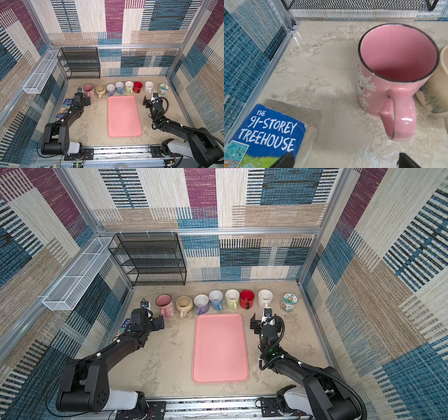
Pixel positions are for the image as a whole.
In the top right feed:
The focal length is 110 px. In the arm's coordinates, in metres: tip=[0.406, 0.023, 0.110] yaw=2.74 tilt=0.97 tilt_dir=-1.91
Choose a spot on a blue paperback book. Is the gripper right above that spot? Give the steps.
Blue paperback book: pixel (266, 136)
Where the gripper would land: (350, 149)
Error right in the picture ≈ -0.131 m
Error up in the picture ≈ 0.018 m
Picture right, in the arm's axes = (cos(yaw), sin(yaw)) = (cos(2.74), sin(2.74)) = (-0.920, 0.391)
Picture up, in the arm's axes = (-sin(yaw), cos(yaw)) = (-0.391, -0.920)
Move = error right × picture right + error up × picture up = -0.131 × (-0.920, 0.391) + 0.018 × (-0.391, -0.920) = (0.113, -0.068) m
New position = tip + move = (0.406, 0.023) + (0.113, -0.068) = (0.519, -0.045) m
Length of the move = √(0.113² + (-0.068)²) = 0.132 m
Lined up (within 0.02 m)? 0.132 ≥ 0.02, so no
